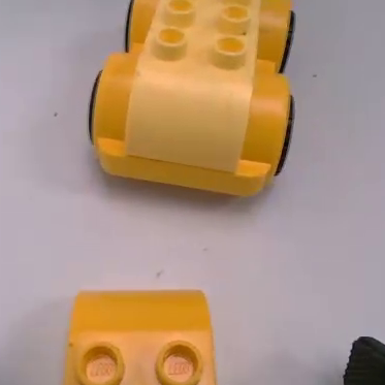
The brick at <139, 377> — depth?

Estimated at 3.2 inches.

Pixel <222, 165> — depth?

Estimated at 4.6 inches.

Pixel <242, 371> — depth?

Estimated at 4.1 inches.

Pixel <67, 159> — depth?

Estimated at 5.5 inches.

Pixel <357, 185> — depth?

Estimated at 5.7 inches.

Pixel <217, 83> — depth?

Estimated at 4.4 inches.

